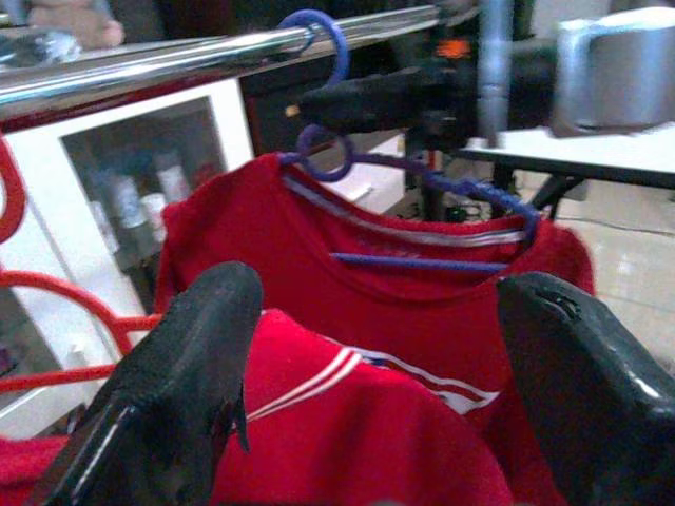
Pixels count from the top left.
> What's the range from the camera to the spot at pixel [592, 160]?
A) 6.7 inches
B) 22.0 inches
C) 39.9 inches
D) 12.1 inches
B
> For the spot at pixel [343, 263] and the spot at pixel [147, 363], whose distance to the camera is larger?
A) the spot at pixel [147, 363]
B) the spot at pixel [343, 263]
B
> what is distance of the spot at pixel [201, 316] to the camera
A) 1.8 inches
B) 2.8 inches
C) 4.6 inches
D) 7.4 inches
B
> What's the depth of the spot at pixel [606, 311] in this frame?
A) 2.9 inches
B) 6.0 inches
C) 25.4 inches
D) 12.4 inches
A
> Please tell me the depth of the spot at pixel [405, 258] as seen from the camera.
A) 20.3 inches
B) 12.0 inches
B
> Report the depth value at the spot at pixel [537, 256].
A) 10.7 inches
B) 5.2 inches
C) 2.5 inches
A
